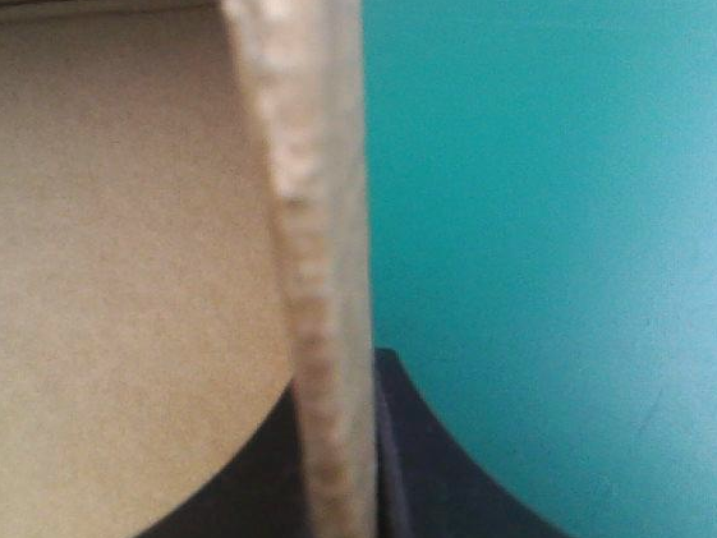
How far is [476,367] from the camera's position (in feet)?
1.30

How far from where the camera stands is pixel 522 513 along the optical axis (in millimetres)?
73

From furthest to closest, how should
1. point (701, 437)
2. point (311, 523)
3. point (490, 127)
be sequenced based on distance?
point (490, 127) → point (701, 437) → point (311, 523)

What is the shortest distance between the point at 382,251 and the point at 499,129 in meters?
0.12

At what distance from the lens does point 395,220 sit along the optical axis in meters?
0.46

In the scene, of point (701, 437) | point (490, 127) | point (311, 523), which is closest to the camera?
point (311, 523)

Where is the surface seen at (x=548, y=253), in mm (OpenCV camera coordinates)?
(119, -10, 400)

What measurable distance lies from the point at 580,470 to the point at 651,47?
27.1 centimetres

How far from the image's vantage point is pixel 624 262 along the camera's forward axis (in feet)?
1.23

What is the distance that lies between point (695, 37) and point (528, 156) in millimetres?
125

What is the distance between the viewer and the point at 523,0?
1.573 ft

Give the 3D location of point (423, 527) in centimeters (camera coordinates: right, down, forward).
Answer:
(0.7, 2.7, 6.8)

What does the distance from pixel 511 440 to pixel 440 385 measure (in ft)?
0.18

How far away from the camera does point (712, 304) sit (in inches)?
13.65

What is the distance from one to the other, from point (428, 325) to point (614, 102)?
0.622 ft

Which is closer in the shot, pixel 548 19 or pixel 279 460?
pixel 279 460

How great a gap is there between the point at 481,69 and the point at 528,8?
0.06 meters

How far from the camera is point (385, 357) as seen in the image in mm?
115

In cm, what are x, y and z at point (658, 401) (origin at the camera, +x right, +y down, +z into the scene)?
(15.7, 6.9, 34.3)

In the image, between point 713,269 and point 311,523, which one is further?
point 713,269

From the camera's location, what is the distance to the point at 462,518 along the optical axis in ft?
0.23

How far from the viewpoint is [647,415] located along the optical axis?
34.3cm

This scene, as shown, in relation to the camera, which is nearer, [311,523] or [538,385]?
[311,523]
